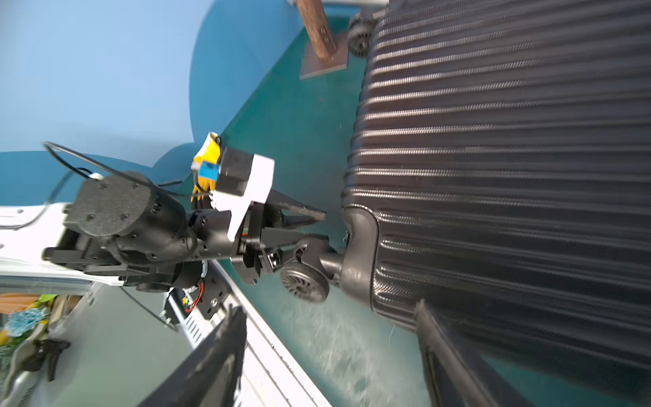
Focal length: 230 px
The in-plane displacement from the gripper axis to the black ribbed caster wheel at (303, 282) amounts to 21 millimetres to the left and 84 millimetres down.
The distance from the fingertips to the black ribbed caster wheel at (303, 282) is 137 millimetres.
